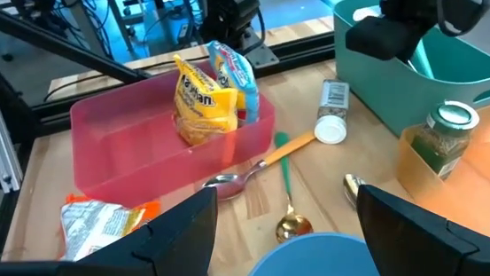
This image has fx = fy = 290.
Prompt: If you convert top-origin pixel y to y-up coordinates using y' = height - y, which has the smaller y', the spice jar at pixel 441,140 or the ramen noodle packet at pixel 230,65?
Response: the spice jar

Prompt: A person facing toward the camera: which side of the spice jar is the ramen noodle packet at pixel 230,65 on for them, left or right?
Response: right

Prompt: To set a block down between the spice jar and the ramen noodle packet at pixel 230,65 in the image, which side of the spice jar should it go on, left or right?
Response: left

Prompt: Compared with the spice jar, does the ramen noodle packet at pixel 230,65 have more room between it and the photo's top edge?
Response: no

